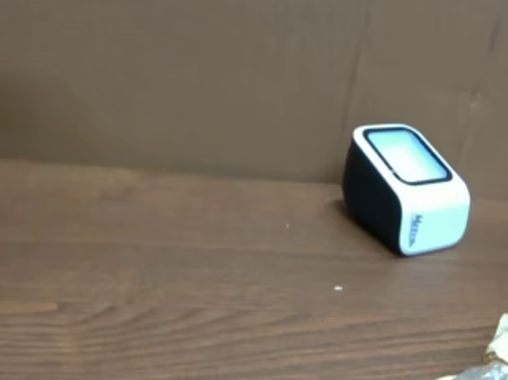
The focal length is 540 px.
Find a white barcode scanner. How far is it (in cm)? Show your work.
Pixel: (406, 192)
Edge pixels: (353, 142), (455, 243)
Size in the image = √((455 − 353)² + (243 − 142)²) = 144 px
Actual size ≈ 14.3 cm
Distance = focal length × actual size ÷ size in the image = 540 × 14.3 ÷ 144 = 53.6 cm
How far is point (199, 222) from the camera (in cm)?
52.2
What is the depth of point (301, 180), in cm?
64.5
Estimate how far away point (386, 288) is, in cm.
46.2
